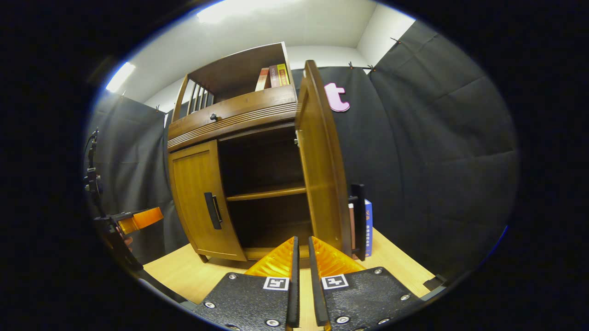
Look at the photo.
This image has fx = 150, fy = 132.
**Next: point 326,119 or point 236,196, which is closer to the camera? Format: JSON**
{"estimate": "point 326,119"}

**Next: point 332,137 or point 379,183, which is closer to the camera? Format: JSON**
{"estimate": "point 332,137"}

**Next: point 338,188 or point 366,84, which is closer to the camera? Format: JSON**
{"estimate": "point 338,188"}

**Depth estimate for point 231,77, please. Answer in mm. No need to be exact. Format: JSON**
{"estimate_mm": 659}

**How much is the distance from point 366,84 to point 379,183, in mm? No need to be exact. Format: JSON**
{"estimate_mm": 823}

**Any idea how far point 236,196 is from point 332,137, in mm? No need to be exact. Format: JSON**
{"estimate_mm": 393}

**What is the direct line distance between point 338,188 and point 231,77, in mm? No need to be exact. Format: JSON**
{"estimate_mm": 944}

